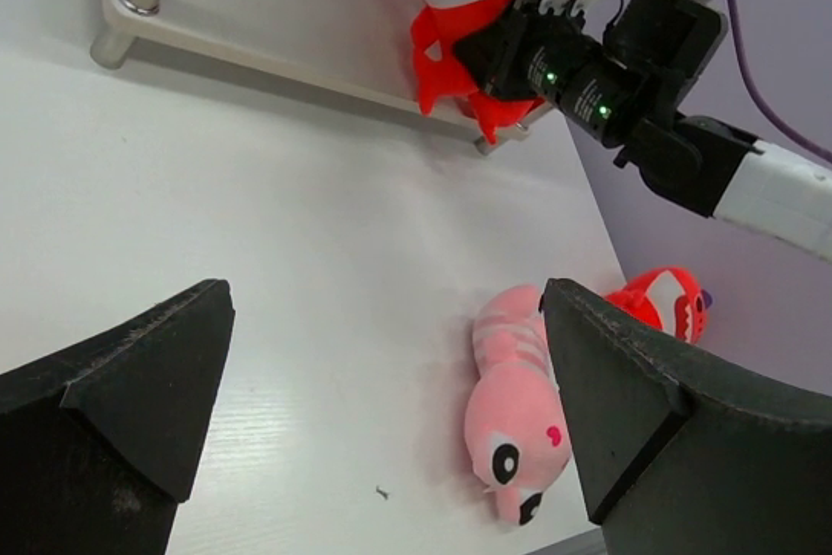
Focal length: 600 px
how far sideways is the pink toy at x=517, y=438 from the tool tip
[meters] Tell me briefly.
It comes to 0.088 m to the right.
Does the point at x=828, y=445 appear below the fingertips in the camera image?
Yep.
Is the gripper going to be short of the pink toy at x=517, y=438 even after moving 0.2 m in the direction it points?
nope
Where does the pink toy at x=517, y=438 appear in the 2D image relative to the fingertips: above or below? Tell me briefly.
The pink toy at x=517, y=438 appears below the fingertips in the 2D image.
